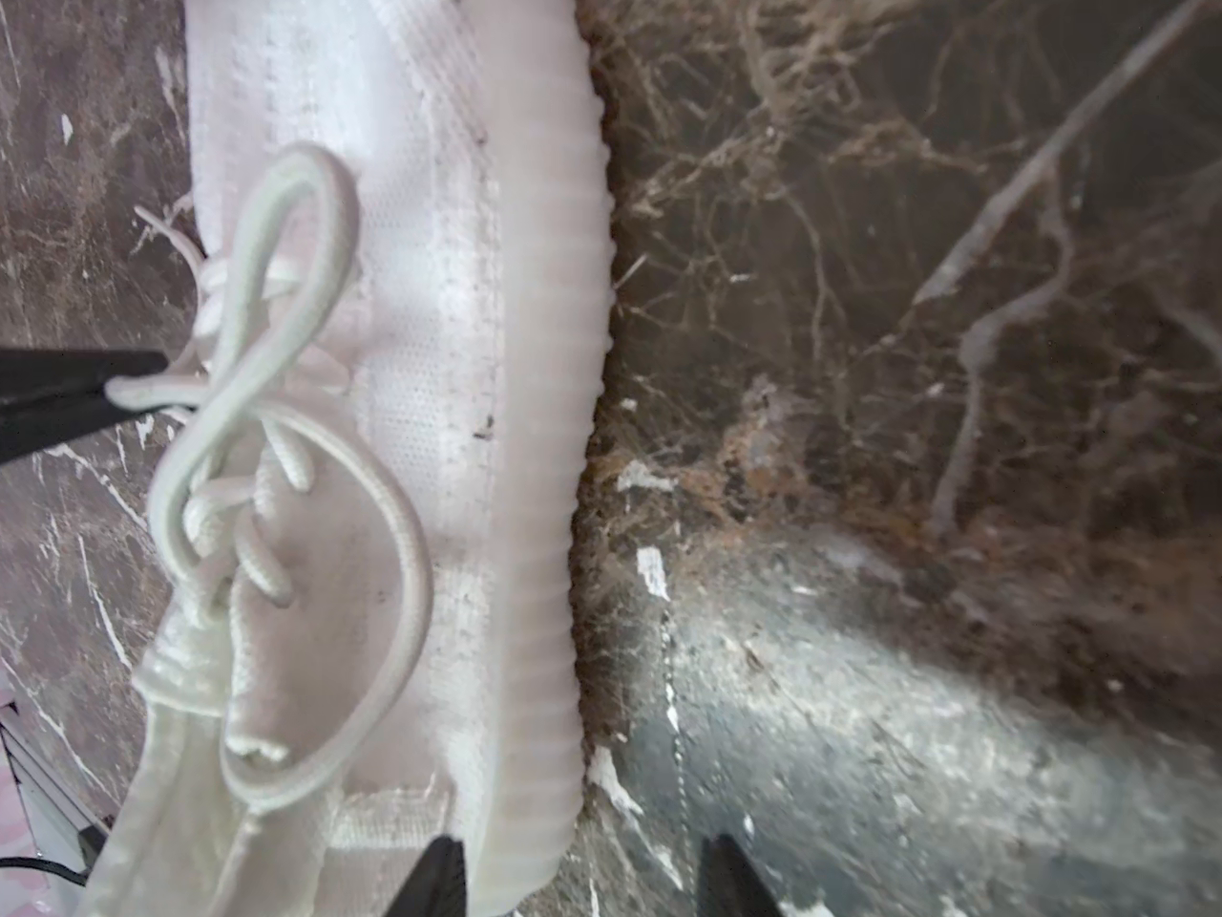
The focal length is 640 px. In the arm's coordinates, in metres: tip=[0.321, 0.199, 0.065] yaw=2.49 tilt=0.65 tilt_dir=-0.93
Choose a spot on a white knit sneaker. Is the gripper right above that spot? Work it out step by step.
White knit sneaker: pixel (394, 48)
Spot straight below the gripper: (725, 694)
Offset right in the picture: about -0.053 m
Offset up in the picture: about 0.113 m
Picture right, in the arm's axes = (cos(yaw), sin(yaw)) = (cos(2.49), sin(2.49)) = (-0.795, 0.606)
Picture up, in the arm's axes = (-sin(yaw), cos(yaw)) = (-0.606, -0.795)
Move = offset right * picture right + offset up * picture up = -0.053 * (-0.795, 0.606) + 0.113 * (-0.606, -0.795) = (-0.026, -0.122) m
New position = tip + move = (0.321, 0.199) + (-0.026, -0.122) = (0.295, 0.077) m
Distance to move = sqrt((-0.026)^2 + (-0.122)^2) = 0.125 m
Lined up (within 0.02 m)? 0.125 >= 0.02, so no
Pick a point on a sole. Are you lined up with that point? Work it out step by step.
Sole: pixel (547, 148)
Spot straight below the gripper: (725, 694)
Offset right in the picture: about -0.032 m
Offset up in the picture: about 0.098 m
Picture right, in the arm's axes = (cos(yaw), sin(yaw)) = (cos(2.49), sin(2.49)) = (-0.795, 0.606)
Picture up, in the arm's axes = (-sin(yaw), cos(yaw)) = (-0.606, -0.795)
Move = offset right * picture right + offset up * picture up = -0.032 * (-0.795, 0.606) + 0.098 * (-0.606, -0.795) = (-0.034, -0.097) m
New position = tip + move = (0.321, 0.199) + (-0.034, -0.097) = (0.287, 0.102) m
Distance to move = sqrt((-0.034)^2 + (-0.097)^2) = 0.103 m
Lined up (within 0.02 m)? 0.103 >= 0.02, so no
